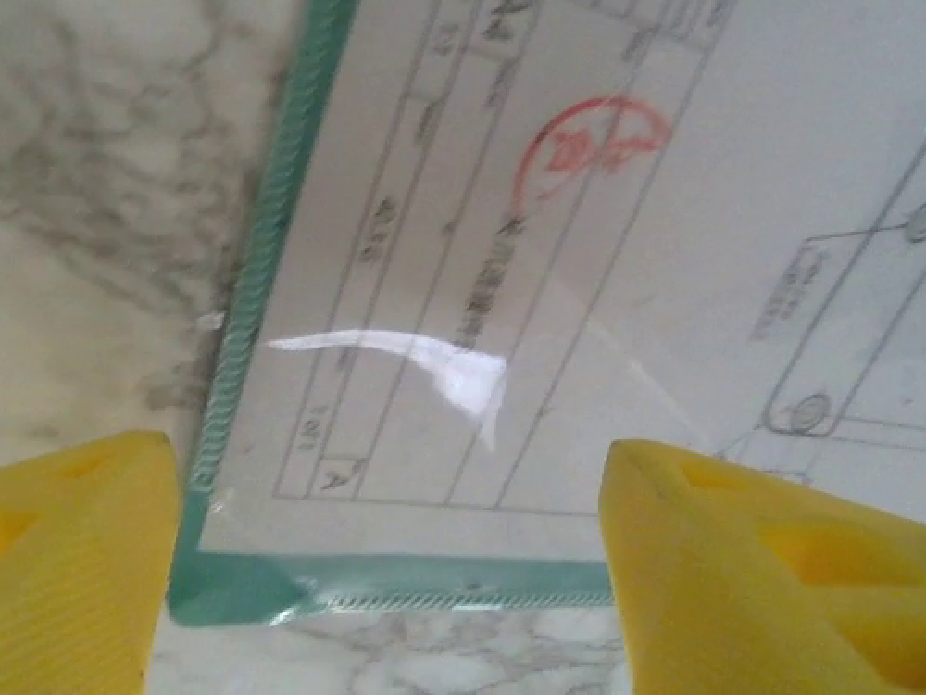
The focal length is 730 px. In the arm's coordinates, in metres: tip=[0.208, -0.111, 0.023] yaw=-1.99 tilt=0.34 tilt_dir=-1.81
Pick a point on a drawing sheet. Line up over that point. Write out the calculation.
Drawing sheet: at (643, 180)
Going straight down, the gripper lands at: (359, 403)
Error right in the picture: about 0.043 m
Error up in the picture: about 0.031 m
Picture right, in the arm's axes = (cos(yaw), sin(yaw)) = (cos(-1.99), sin(-1.99)) = (-0.407, -0.913)
Picture up, in the arm's axes = (-sin(yaw), cos(yaw)) = (0.913, -0.407)
Move = error right * picture right + error up * picture up = 0.043 * (-0.407, -0.913) + 0.031 * (0.913, -0.407) = (0.011, -0.052) m
New position = tip + move = (0.208, -0.111) + (0.011, -0.052) = (0.219, -0.163) m
Distance to move = sqrt(0.011^2 + (-0.052)^2) = 0.053 m
Lined up before the move (within 0.02 m)? 0.053 >= 0.02, so no
